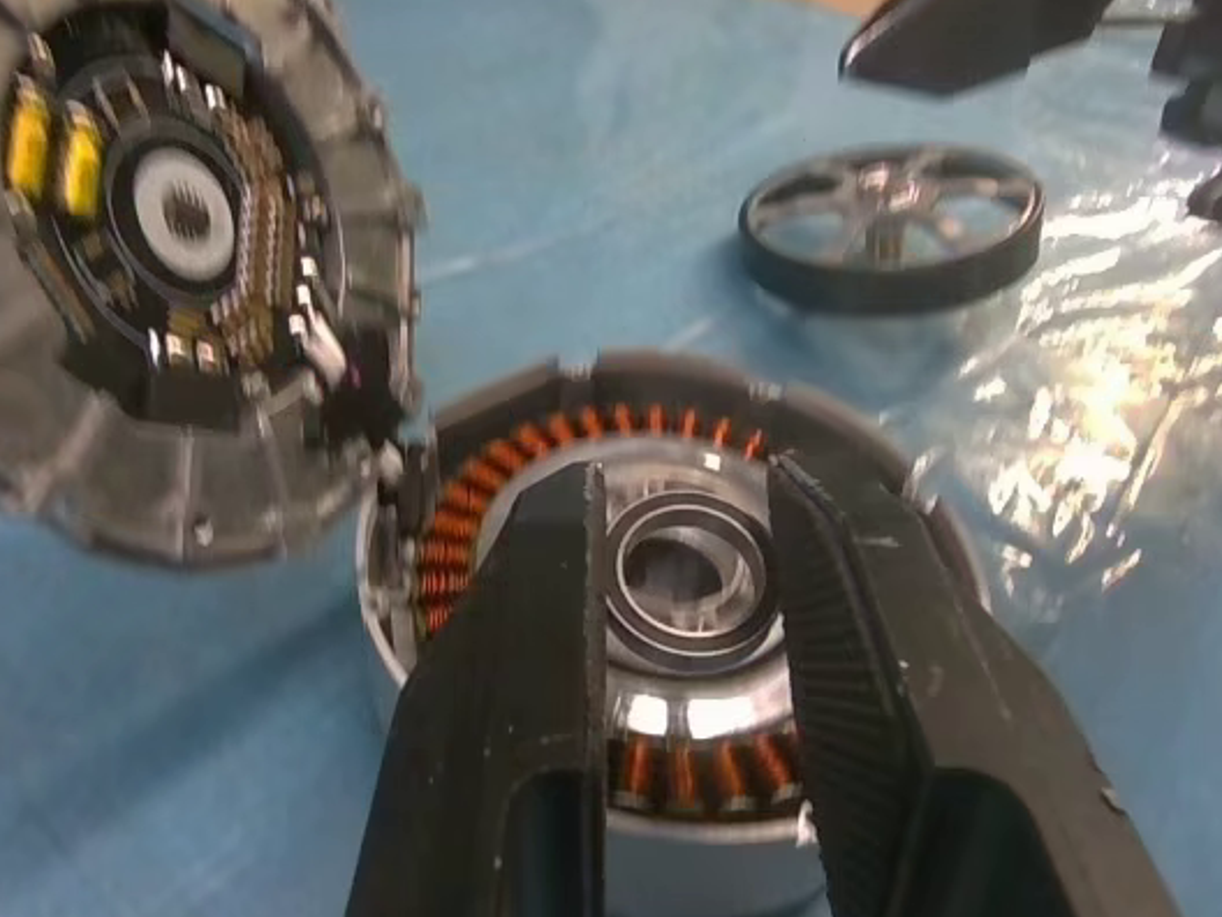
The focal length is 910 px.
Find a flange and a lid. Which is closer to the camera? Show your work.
Flange: pixel (878, 228), depth ≈ 24.4 cm
Lid: pixel (133, 209), depth ≈ 11.4 cm
Compare the depths: 11.4 < 24.4
Closer: lid
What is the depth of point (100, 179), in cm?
11.0
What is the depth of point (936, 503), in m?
0.148
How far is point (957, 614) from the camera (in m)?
0.069
